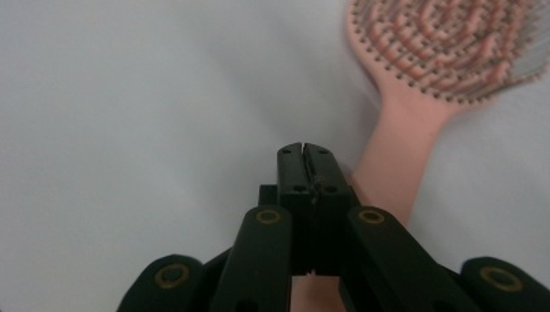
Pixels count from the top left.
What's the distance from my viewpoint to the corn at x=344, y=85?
no corn in view
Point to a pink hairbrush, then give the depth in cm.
x=456, y=36, 12.0cm
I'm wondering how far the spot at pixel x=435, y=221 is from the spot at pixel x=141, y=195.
11.7cm
